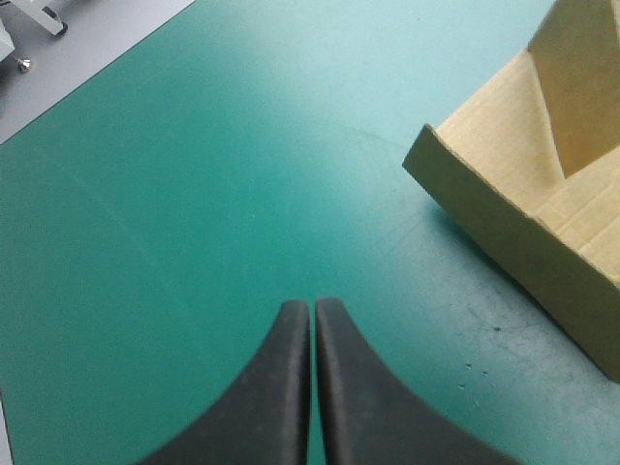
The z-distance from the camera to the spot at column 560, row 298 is 277 mm.
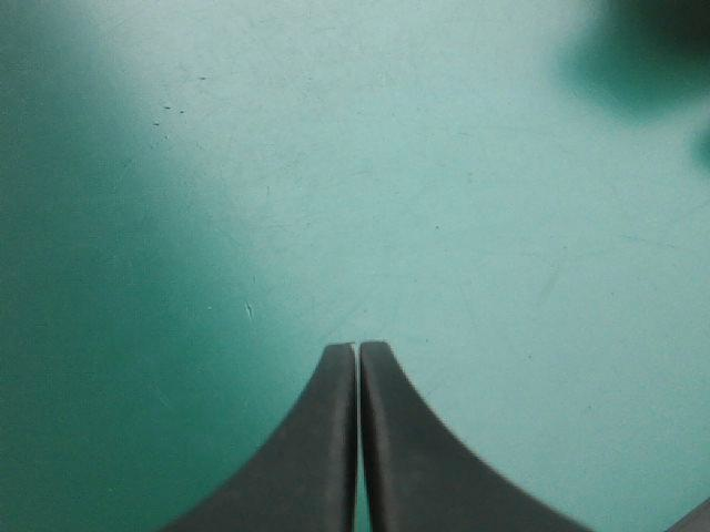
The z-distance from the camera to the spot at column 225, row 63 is 350 mm.
